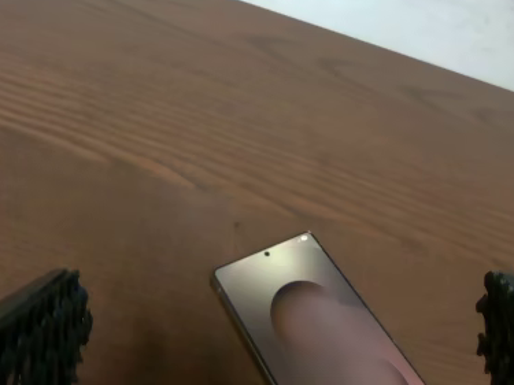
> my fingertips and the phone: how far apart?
approx. 17.2 cm
